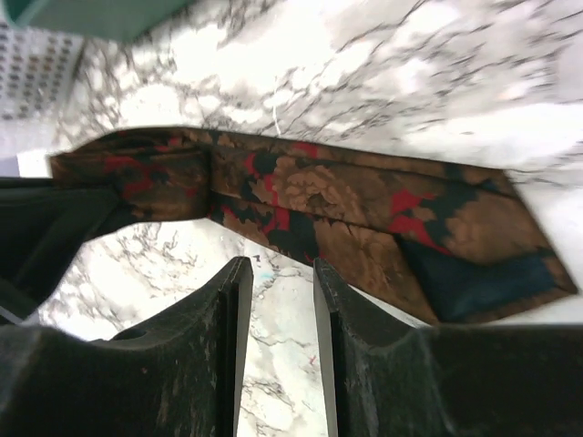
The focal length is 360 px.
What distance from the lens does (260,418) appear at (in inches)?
10.94

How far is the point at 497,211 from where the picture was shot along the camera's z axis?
0.153m

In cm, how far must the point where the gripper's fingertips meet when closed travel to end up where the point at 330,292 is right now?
5.0

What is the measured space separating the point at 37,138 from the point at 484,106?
469mm

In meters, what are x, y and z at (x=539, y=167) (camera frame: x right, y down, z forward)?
(0.101, -0.022, 0.145)

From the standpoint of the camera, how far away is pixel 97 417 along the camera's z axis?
0.044m

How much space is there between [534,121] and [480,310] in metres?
0.085

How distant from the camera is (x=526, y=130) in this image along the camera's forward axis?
0.146 meters

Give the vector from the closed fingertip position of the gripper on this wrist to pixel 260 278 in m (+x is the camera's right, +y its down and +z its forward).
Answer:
(-0.018, 0.021, 0.105)

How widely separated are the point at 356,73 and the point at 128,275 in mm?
313

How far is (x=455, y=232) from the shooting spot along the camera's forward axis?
162mm

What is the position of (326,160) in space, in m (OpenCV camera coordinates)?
(0.018, -0.034, 0.200)

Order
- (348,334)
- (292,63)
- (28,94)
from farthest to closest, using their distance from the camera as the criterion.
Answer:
(28,94)
(292,63)
(348,334)

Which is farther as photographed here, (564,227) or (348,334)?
(564,227)

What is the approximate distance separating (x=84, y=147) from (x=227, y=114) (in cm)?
9.4

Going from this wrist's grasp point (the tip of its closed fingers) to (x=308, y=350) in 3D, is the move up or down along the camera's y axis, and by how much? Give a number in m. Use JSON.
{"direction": "down", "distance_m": 0.067}

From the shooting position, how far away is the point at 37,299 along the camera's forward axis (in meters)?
0.180

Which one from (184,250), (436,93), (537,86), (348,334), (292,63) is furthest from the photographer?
(184,250)

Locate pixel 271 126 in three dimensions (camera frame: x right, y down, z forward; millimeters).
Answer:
(-15, -61, 229)

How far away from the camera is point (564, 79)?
0.136 metres

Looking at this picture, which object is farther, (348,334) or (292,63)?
(292,63)

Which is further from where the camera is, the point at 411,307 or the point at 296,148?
the point at 296,148

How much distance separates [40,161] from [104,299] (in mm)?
227

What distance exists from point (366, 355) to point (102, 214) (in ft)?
0.705

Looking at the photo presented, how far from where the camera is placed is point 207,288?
0.348ft

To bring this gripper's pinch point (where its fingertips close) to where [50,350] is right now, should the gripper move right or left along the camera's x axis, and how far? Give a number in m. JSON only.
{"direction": "left", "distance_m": 0.019}

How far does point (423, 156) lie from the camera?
173 millimetres
